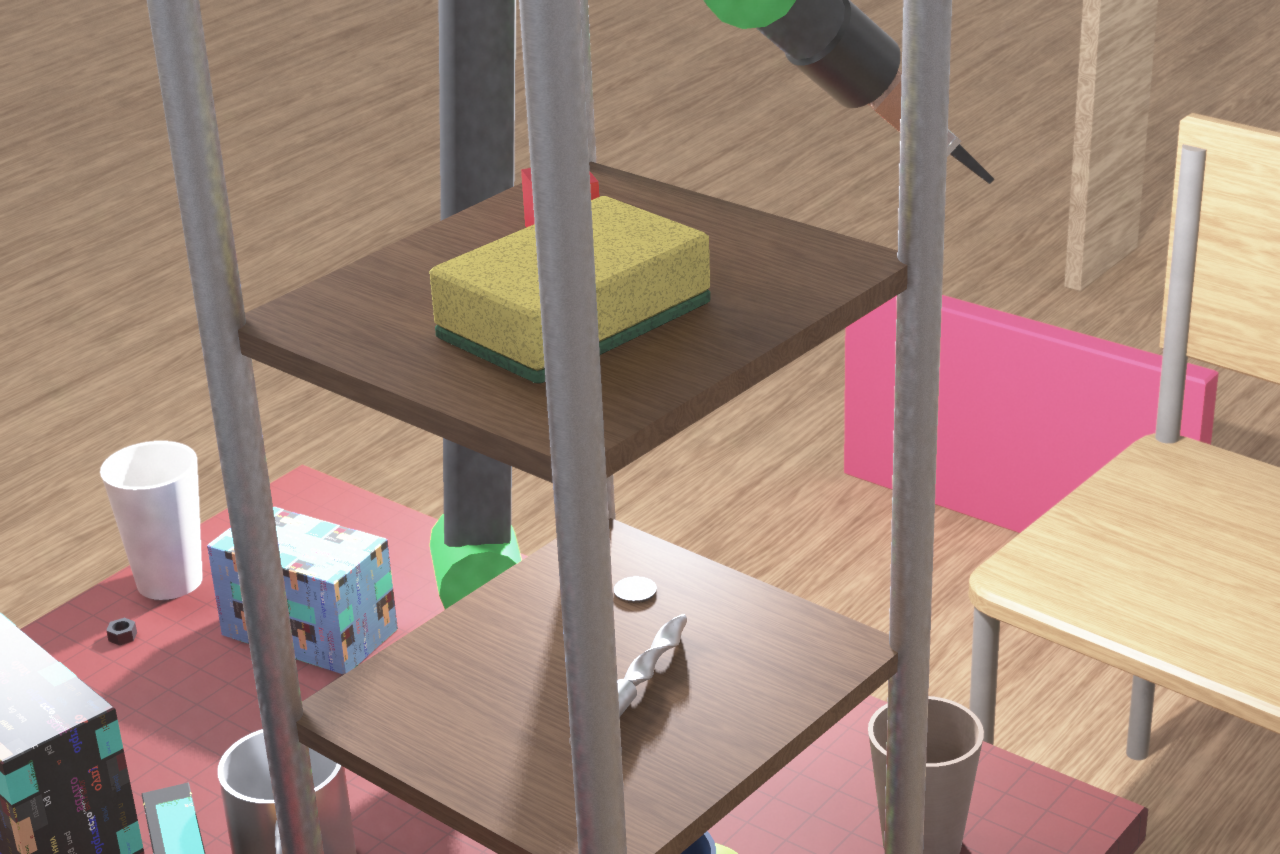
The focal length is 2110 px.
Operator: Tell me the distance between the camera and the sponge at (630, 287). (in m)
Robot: 0.9
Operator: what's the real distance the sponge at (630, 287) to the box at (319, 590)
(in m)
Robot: 0.6
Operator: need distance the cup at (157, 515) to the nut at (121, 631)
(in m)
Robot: 0.1
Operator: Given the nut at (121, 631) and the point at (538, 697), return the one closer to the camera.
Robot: point at (538, 697)
